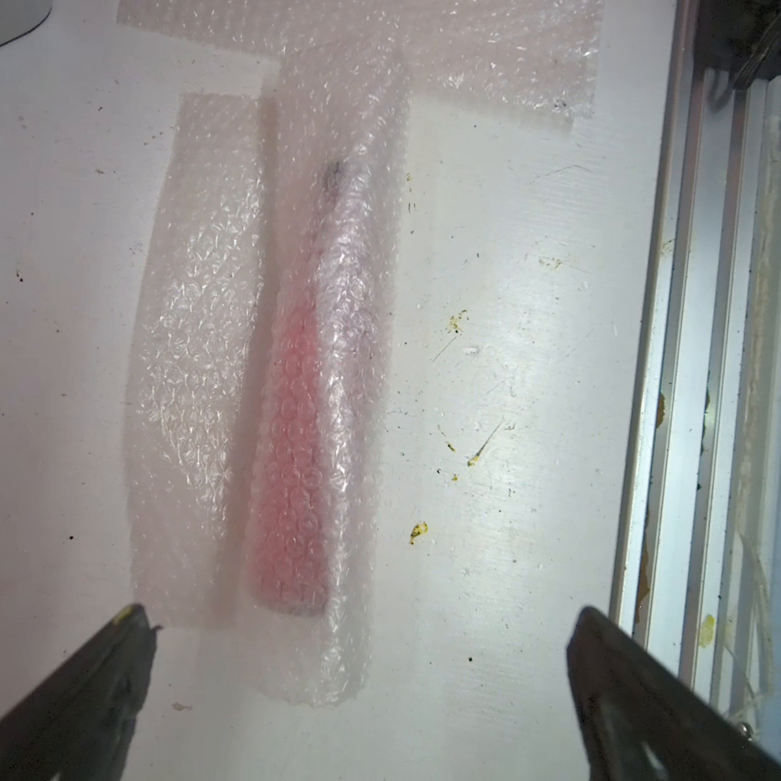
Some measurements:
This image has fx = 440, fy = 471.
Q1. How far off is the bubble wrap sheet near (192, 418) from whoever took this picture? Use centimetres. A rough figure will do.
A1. Approx. 25 cm.

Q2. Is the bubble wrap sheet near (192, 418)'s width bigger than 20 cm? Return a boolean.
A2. False

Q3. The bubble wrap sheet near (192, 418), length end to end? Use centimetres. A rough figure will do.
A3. Approx. 30 cm.

